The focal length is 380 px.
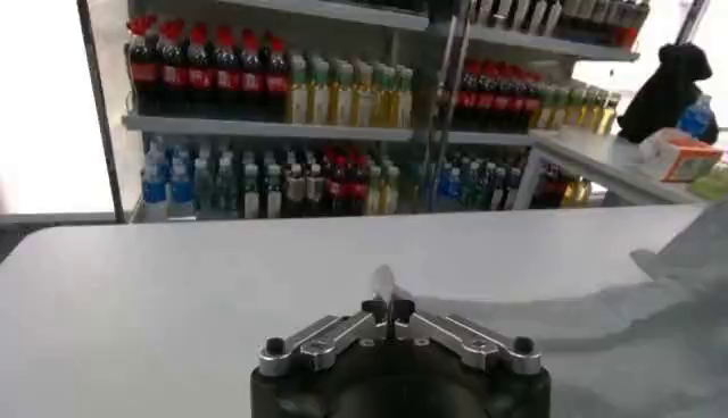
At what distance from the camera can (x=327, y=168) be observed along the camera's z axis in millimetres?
1300

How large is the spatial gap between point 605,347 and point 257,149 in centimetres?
123.2

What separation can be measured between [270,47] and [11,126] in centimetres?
117.7

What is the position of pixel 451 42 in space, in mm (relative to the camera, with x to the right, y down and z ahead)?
(259, -516, 1124)

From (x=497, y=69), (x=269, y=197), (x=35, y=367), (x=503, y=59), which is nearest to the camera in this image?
(x=35, y=367)

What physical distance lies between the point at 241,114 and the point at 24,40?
97.2cm

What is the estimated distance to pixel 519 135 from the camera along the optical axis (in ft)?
4.674

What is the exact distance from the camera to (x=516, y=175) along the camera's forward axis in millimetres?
1555

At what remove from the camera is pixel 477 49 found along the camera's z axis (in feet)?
5.231

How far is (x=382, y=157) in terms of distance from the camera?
1.481 metres

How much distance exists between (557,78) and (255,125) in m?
1.497

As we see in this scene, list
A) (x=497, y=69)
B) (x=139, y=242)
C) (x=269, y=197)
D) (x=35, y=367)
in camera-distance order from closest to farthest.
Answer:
(x=35, y=367)
(x=139, y=242)
(x=269, y=197)
(x=497, y=69)

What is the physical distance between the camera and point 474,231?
0.542 m

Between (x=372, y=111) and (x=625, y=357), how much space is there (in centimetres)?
105.6

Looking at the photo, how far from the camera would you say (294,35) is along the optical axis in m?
1.371

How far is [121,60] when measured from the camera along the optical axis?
112.1cm

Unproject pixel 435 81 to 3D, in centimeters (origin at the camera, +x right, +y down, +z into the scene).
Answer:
(22.3, -42.3, 119.4)

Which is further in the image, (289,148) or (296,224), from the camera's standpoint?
(289,148)

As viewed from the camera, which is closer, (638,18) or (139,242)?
(139,242)

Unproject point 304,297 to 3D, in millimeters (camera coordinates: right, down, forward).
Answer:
(-60, 82, 368)

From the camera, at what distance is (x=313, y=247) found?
44.9 centimetres

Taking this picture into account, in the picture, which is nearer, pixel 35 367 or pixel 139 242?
pixel 35 367

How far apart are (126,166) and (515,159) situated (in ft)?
4.999
